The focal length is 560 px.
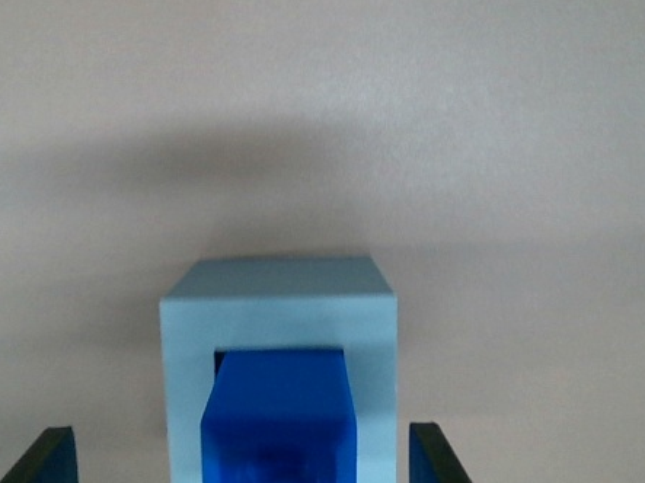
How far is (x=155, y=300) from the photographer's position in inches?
11.68

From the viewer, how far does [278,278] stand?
0.255m

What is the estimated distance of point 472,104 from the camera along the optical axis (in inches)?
11.25

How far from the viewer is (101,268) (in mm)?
293

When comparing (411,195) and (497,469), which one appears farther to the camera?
(497,469)

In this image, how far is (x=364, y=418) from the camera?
229 millimetres

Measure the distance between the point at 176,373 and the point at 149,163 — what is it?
4.54 inches

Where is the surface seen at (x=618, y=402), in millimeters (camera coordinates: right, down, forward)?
(159, 87, 315)

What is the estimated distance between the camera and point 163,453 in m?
0.312

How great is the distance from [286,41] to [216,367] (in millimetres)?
162

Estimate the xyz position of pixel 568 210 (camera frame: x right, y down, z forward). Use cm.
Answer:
(12.6, -1.6, 29.7)

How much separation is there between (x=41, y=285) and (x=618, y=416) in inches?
12.62

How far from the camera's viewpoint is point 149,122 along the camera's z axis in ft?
0.923

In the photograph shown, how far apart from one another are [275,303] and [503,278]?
0.453ft

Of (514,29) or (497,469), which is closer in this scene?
(514,29)

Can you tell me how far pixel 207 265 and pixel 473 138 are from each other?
0.149 metres

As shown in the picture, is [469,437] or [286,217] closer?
[286,217]

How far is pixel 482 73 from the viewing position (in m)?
0.284

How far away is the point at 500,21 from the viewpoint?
0.918 ft

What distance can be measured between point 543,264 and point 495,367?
6.1 centimetres

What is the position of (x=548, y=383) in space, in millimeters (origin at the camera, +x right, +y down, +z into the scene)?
(121, 76, 312)
